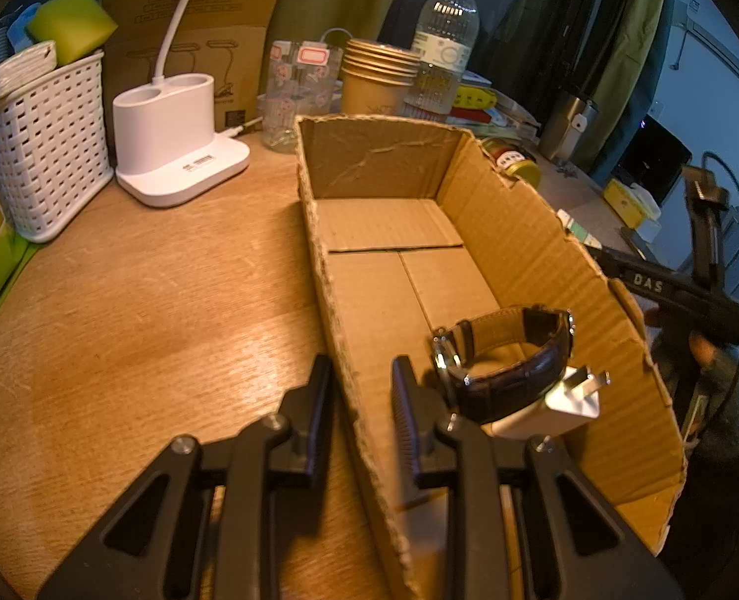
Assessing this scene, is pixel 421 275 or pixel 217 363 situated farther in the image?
pixel 421 275

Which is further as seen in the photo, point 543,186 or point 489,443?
point 543,186

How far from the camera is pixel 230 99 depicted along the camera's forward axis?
22.3cm

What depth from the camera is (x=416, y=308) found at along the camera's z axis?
0.551ft

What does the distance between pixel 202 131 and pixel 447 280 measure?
0.736 ft

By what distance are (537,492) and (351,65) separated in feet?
1.010

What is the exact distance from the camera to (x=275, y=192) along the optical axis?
206 mm

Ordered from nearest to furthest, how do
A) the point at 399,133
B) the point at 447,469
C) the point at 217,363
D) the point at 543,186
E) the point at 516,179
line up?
the point at 447,469 → the point at 217,363 → the point at 516,179 → the point at 399,133 → the point at 543,186

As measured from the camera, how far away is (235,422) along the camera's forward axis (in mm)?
109

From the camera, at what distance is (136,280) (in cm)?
13.2

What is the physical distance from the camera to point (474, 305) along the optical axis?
0.179 meters

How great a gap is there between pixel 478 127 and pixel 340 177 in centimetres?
39.0

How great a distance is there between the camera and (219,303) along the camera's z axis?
14.0cm

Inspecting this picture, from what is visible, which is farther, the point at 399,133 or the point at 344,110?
the point at 344,110

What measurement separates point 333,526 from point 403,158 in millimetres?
219

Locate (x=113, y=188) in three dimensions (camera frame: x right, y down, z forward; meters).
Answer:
(-0.205, -0.088, 0.167)

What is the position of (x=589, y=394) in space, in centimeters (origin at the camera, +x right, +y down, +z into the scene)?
(9.2, 4.0, 9.8)

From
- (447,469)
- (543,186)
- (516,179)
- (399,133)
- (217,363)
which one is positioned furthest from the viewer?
(543,186)

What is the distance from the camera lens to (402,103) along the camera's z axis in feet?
0.831

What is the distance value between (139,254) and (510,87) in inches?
52.75

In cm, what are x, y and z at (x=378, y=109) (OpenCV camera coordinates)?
(1.0, -17.8, 24.6)

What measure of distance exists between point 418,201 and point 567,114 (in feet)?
1.465

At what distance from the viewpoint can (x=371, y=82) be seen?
22.2 cm
